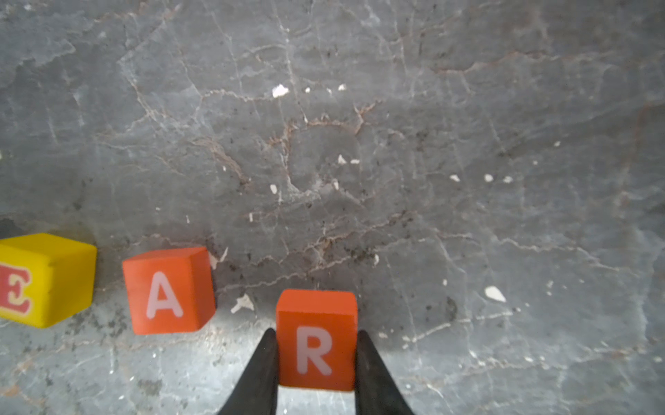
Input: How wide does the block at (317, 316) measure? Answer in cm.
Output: about 2.8 centimeters
